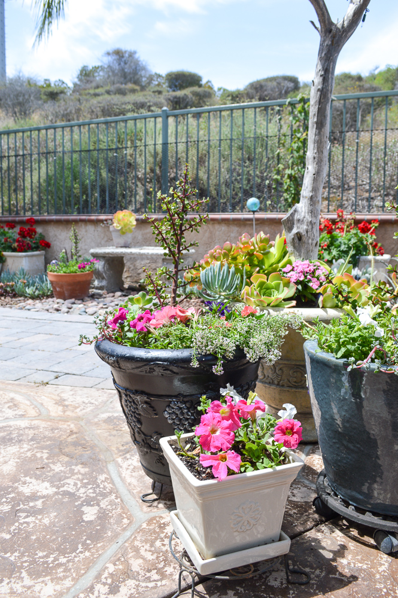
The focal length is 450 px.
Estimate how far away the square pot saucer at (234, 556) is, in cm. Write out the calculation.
Edges: (170, 519), (290, 543)
Physical size ≈ 33.6 cm
Size in the image = sqrt((290 - 170)^2 + (543 - 519)^2) = 122 px
Distance from the camera = focal length * physical size / size in the image = 450 * 33.6 / 122 = 123.9 cm
